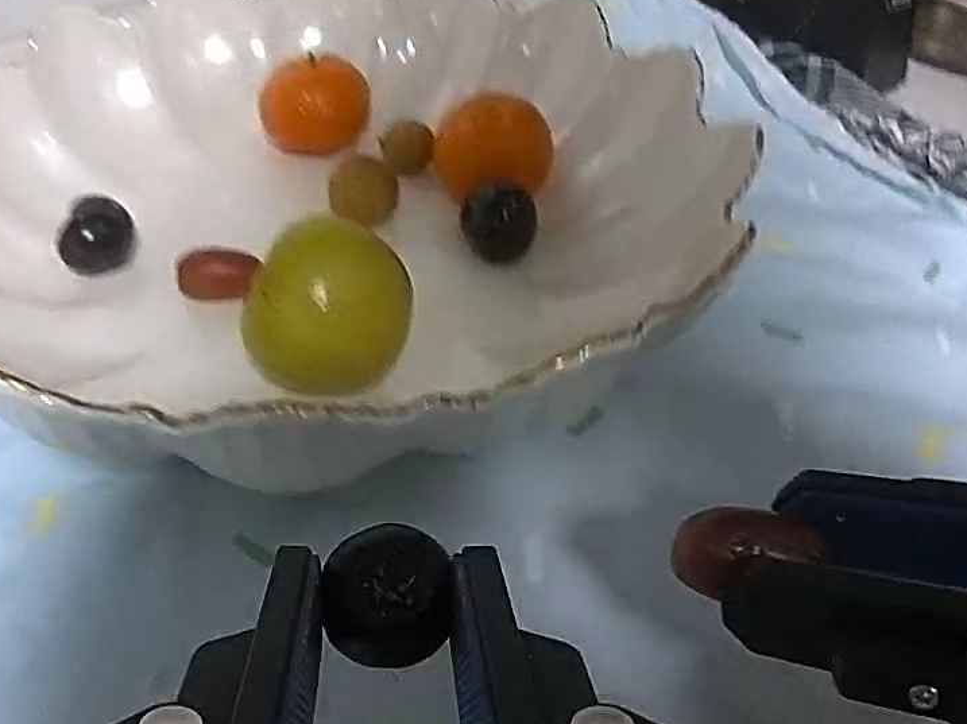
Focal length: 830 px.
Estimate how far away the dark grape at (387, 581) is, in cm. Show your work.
Physical span: about 2.2 cm
Edge pixels: (387, 523), (387, 669)
Span in pixels = 669 - 523 = 146 px
Distance = focal length * physical span / span in pixels = 830 * 2.2 / 146 = 12.5 cm
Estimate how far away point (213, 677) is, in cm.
9.2
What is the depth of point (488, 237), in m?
0.274
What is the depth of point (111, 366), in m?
0.242
